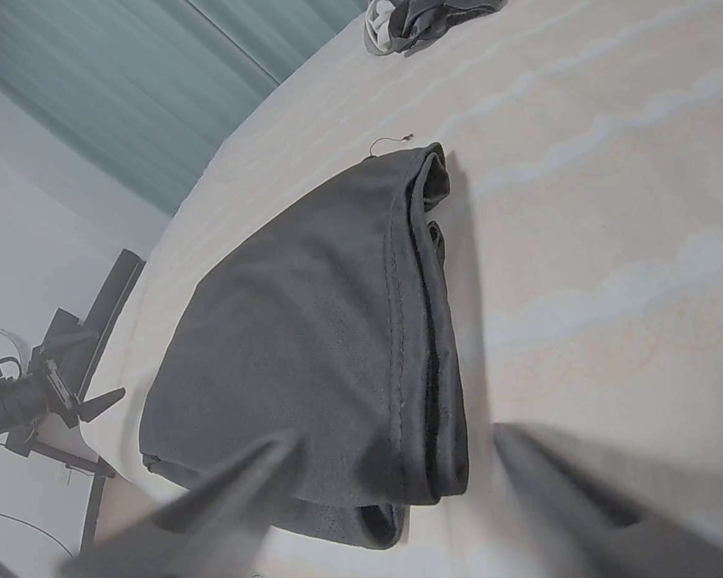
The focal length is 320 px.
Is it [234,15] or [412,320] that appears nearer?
[412,320]

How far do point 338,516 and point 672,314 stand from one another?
0.449 feet

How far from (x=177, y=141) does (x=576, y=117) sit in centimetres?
242.2

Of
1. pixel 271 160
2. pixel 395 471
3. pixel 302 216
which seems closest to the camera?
pixel 395 471

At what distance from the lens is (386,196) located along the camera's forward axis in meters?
0.191

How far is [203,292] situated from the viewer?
0.349 metres

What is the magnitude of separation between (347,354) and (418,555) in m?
0.088

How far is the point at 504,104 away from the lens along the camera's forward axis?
17.0 centimetres

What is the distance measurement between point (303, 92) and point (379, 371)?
747mm

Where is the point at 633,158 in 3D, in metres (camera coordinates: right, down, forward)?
(0.110, -0.052, 0.098)

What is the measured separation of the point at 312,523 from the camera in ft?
0.404

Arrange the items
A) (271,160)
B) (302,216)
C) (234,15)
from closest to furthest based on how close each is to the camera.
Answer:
(302,216), (271,160), (234,15)

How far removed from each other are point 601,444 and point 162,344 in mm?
514

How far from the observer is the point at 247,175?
58.0 cm

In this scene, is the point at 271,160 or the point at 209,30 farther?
the point at 209,30

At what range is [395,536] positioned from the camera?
0.329 ft

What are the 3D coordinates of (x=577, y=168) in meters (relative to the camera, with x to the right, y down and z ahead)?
(0.093, -0.052, 0.116)

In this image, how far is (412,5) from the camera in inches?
11.63

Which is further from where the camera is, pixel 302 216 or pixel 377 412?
pixel 302 216

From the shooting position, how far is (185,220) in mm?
922

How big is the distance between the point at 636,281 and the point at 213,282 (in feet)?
1.162

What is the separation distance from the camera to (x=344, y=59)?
1.937ft

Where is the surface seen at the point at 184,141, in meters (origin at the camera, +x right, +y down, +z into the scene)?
(-1.210, -0.971, 1.917)
